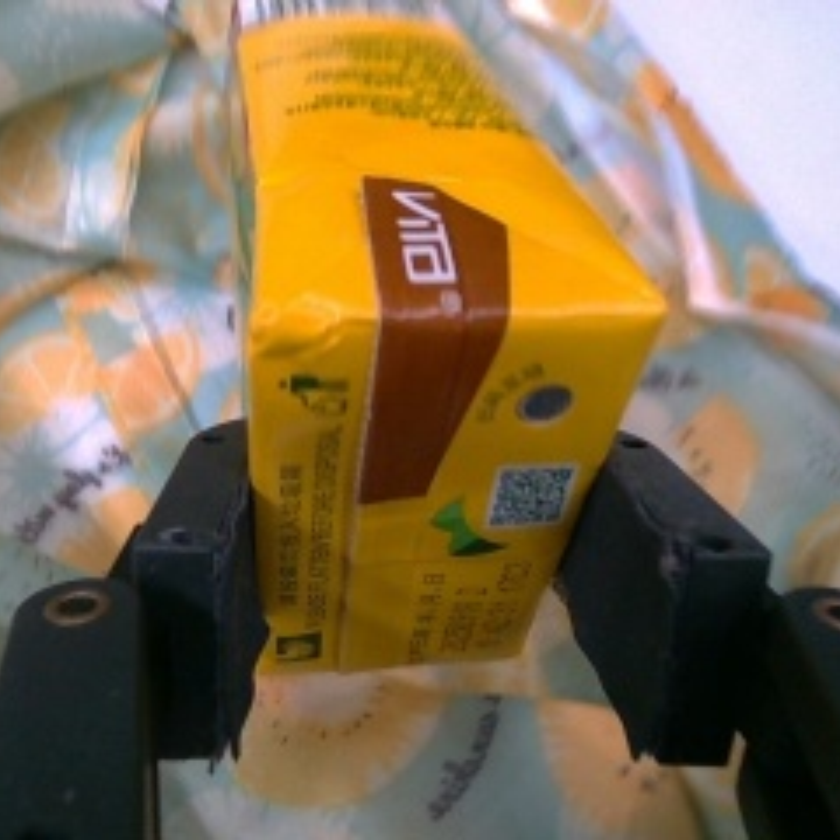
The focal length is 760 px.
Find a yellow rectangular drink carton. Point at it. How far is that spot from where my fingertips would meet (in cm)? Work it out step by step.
Where the fingertips would meet: pixel (398, 464), depth ≈ 11.2 cm
Yellow rectangular drink carton: pixel (421, 334), depth ≈ 7.1 cm
Ahead = object depth - fingertip depth = 7.1 - 11.2 = -4.1 cm
Right of the fingertips ≈ -0.1 cm
Down from the fingertips ≈ -1.5 cm
Straight-line distance = √(ahead² + right² + down²) = √((-4.1)² + (-0.1)² + (-1.5)²) = 4.4 cm
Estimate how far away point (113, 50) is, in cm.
17.2
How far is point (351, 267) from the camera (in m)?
0.075
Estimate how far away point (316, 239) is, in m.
0.078
